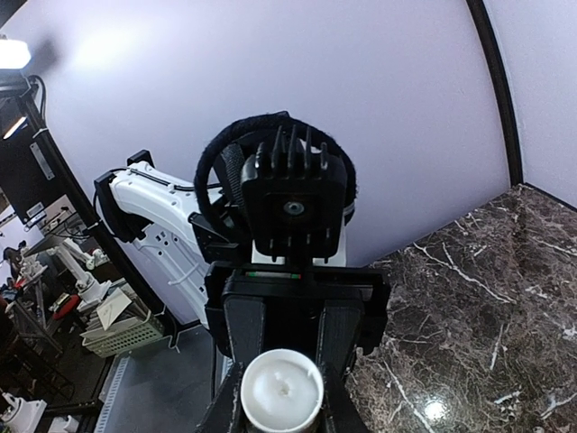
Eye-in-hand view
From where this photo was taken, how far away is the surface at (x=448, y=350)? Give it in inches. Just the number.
15.8
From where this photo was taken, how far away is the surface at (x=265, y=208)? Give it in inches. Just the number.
4.4
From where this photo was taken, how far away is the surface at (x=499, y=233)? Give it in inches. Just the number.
21.4
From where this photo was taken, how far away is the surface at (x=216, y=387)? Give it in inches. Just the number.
21.4
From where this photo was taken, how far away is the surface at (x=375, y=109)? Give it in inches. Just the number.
23.4
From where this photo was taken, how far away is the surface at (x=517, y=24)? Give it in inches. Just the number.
16.7
